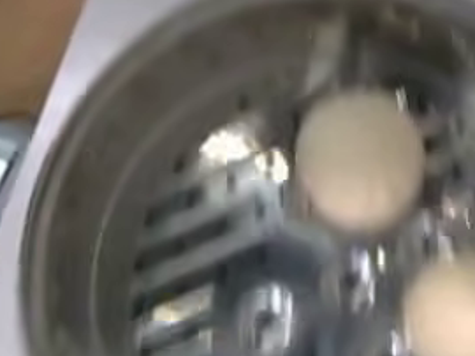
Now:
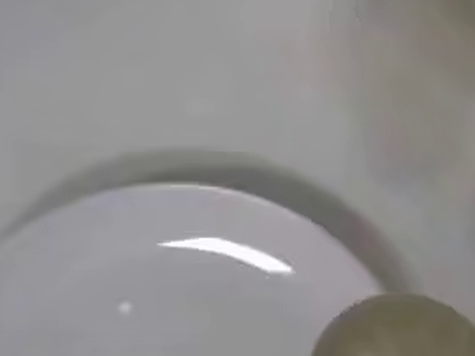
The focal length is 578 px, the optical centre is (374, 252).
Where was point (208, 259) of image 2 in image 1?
out of view
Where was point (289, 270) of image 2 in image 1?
out of view
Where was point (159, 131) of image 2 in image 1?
out of view
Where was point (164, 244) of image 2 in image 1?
out of view
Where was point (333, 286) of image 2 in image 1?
out of view
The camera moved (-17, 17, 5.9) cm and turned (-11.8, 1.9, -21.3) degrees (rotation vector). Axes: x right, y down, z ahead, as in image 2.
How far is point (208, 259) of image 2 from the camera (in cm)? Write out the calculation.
In image 1: out of view, so can't triangulate
Depth ≈ 37.9 cm
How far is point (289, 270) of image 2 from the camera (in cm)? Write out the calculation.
In image 1: out of view, so can't triangulate
Depth ≈ 38.4 cm
